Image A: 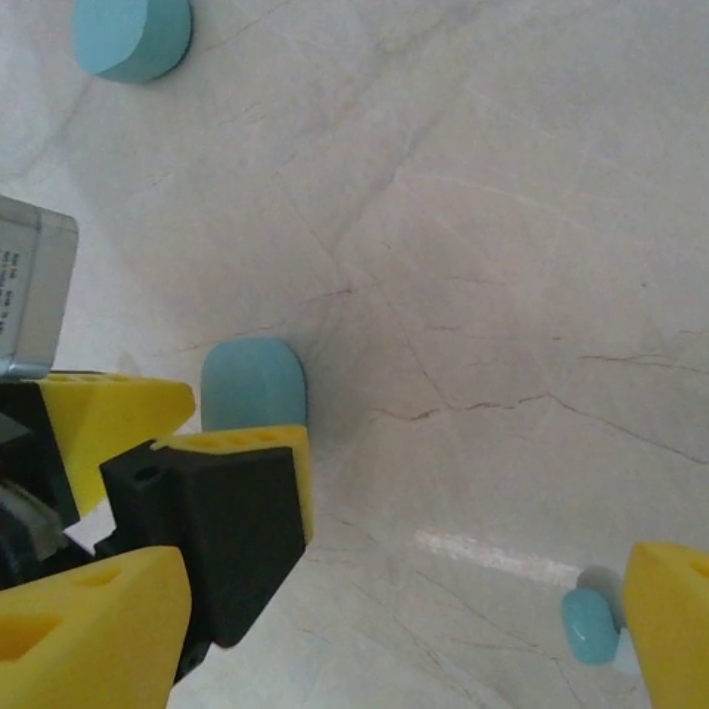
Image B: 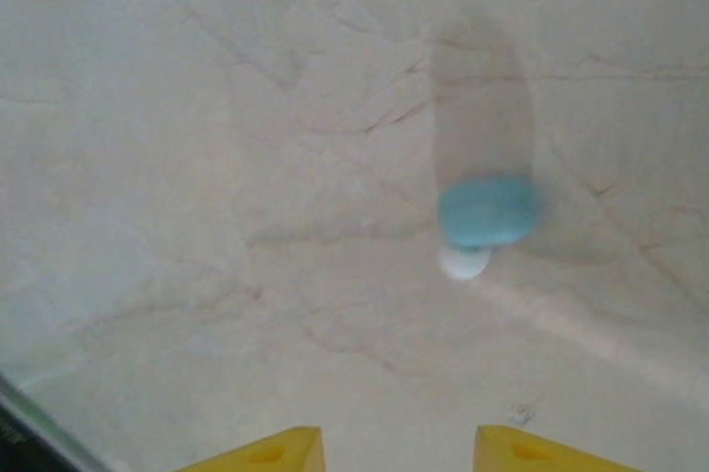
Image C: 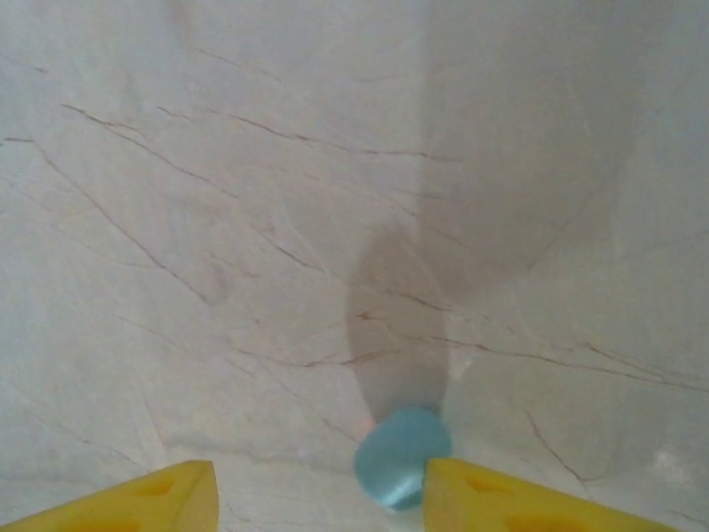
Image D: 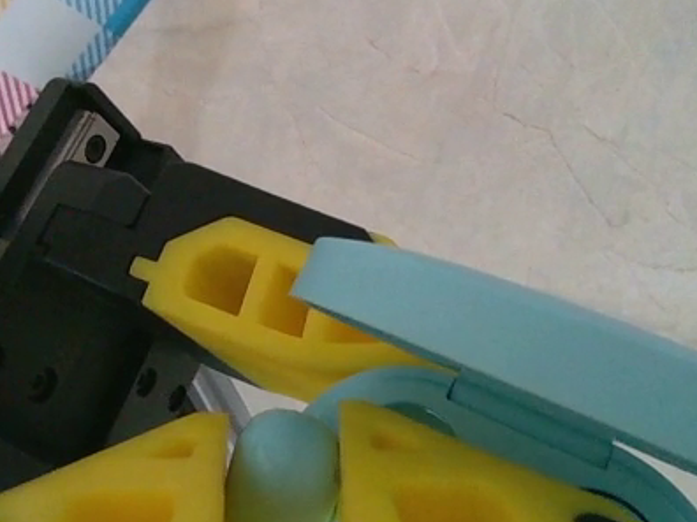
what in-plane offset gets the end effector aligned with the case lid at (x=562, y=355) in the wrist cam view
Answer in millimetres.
25 to the right; 30 up
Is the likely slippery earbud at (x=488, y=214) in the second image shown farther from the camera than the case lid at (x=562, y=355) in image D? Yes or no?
yes
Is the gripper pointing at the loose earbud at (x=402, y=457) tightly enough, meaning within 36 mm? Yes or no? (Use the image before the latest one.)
yes
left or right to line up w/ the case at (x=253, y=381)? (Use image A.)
left
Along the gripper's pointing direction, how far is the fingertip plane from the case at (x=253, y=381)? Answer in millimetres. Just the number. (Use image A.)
128
